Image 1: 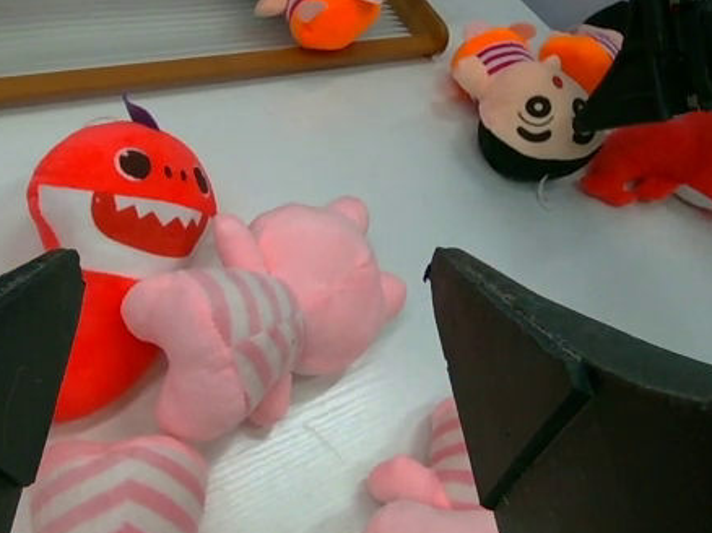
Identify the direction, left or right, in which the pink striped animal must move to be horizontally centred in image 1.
right

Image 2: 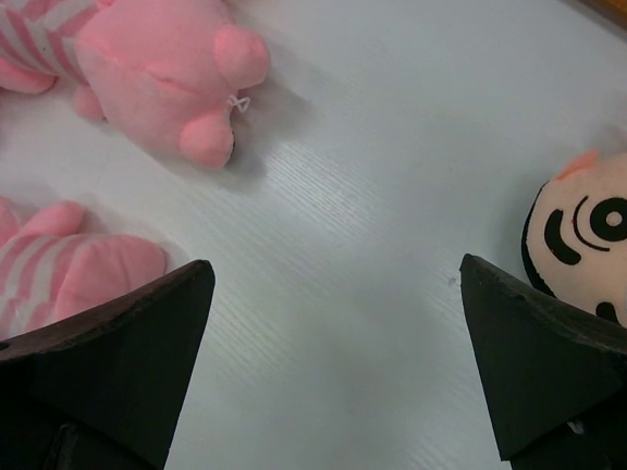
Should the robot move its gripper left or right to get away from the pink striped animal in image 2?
right

